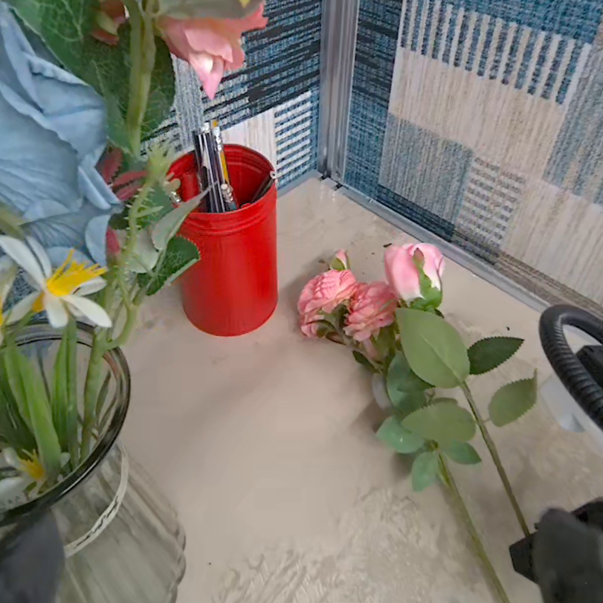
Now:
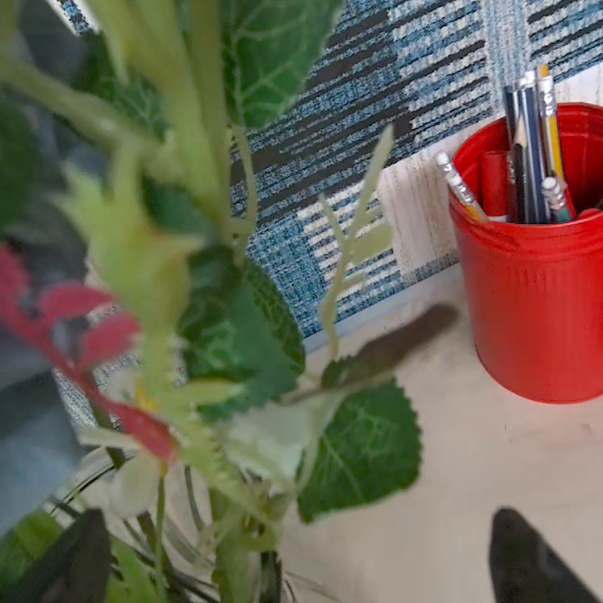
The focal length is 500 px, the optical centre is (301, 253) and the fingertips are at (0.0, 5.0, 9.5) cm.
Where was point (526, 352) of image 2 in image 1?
[218, 302]
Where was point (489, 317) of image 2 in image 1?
[194, 287]
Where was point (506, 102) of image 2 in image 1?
[194, 141]
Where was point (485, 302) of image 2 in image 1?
[191, 277]
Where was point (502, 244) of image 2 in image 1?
[200, 227]
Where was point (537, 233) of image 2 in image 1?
[218, 218]
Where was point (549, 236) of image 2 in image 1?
[224, 219]
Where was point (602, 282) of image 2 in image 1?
[254, 249]
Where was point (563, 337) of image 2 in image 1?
[236, 288]
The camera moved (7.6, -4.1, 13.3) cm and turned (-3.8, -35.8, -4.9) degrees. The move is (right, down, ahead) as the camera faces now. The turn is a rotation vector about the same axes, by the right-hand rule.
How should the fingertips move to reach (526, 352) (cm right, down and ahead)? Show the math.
In image 1: (218, 302)
Lens distortion: small
Without the rotation = (218, 302) rotated by (3.8, 35.8, 4.9) degrees = (545, 277)
Parallax in y = 277 - 352 = -75 px
Pixels from centre = 277 - 253 = 24 px
Depth = (focal length * move down - pixels from centre * move ahead) / parallax = (500 * (-4.1) - 24 * 13.3) / (-75) = (-2050 - 319.2) / (-75) = -2369.2 / (-75) = 31.6 cm
Right of the camera: about 14.3 cm
Down from the camera: about 5.8 cm
From the fingertips = (right, down, depth) - fingertips = (14.3, 5.8, 31.6) - (0.0, 5.0, 9.5) = (14.3, 0.8, 22.1) cm
Between the fingers? no
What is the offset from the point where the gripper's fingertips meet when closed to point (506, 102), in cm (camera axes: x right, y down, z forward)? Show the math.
In image 1: (194, 141)
Lens distortion: small, but non-square pixels can throw off triangulation
Estimated depth: about 29.3 cm
Right of the camera: about 12.1 cm
Down from the camera: about -8.3 cm
From the fingertips = (right, down, depth) - fingertips = (12.1, -8.3, 29.3) - (0.0, 5.0, 9.5) = (12.1, -13.3, 19.8) cm
Between the fingers? no
